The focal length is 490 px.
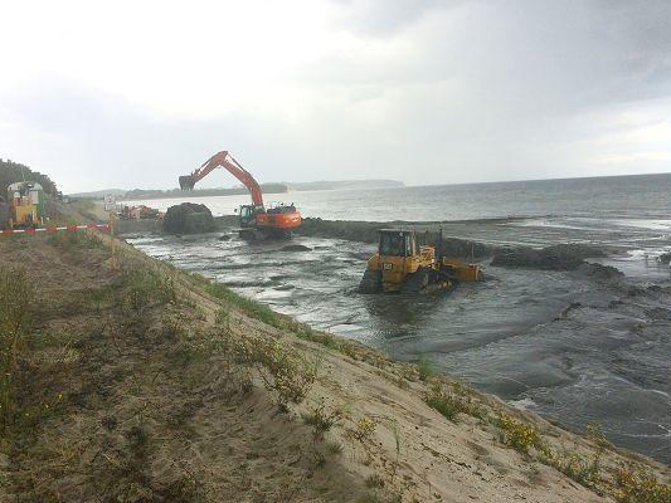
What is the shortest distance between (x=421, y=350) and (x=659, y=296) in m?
12.3

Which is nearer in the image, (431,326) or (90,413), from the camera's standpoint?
(90,413)

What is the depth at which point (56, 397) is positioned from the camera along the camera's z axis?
205 inches

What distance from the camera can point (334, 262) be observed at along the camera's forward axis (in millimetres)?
29716

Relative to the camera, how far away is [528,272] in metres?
25.7

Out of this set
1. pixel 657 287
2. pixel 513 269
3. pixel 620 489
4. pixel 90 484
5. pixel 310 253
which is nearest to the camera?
pixel 90 484

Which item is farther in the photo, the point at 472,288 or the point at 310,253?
the point at 310,253

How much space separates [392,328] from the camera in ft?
50.6

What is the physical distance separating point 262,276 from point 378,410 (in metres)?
19.7

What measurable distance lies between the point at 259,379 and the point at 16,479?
2.36m

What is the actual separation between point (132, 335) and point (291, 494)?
13.9 feet

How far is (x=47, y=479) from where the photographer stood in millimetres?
3950

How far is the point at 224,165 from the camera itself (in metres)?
40.9

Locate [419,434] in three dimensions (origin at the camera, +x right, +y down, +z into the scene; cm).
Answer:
(92, 201, 546)

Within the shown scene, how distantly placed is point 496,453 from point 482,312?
1246cm

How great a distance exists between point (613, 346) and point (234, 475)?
12.8 m

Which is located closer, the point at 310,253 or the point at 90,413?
the point at 90,413

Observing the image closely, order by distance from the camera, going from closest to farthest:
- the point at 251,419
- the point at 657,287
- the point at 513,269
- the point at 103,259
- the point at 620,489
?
1. the point at 251,419
2. the point at 620,489
3. the point at 103,259
4. the point at 657,287
5. the point at 513,269

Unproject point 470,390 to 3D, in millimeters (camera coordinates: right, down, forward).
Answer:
(2521, 2610, 9367)

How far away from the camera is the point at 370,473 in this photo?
3968mm

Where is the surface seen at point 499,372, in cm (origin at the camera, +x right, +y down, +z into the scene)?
(377, 281, 1156)

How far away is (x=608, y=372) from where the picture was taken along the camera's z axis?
458 inches

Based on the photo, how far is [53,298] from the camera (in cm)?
899
